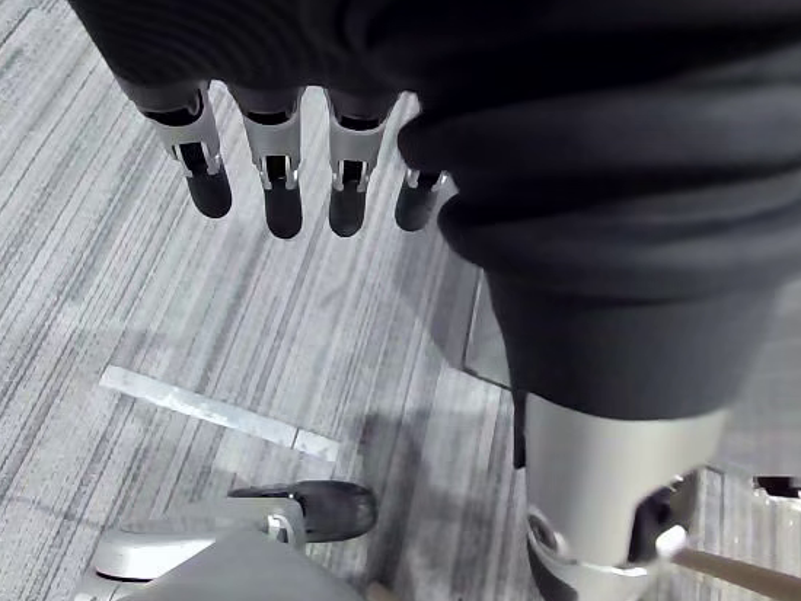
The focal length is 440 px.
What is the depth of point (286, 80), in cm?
7.1
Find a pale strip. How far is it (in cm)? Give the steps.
Location: (217, 415)
Edges: (103, 375), (336, 452)
Size in the image = √((336 − 103)² + (452 − 375)²) = 245 px
Real size ≈ 30.2 cm
Depth = focal length × real size / size in the image = 440 × 30.2 / 245 = 54.2 cm
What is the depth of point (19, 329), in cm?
53.4
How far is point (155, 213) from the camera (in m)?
0.615
